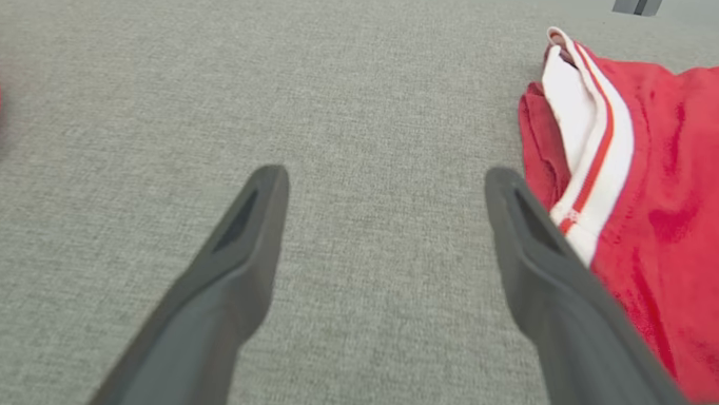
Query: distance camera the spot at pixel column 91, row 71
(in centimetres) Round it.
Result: Approximately 27 cm.
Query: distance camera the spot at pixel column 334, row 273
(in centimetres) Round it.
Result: Approximately 18 cm.
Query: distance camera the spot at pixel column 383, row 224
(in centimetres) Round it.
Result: Approximately 20 cm.
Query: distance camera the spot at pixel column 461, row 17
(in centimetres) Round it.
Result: Approximately 33 cm.
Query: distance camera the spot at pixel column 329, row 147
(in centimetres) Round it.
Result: Approximately 22 cm.
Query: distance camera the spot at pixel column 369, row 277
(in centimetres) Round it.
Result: Approximately 18 cm.
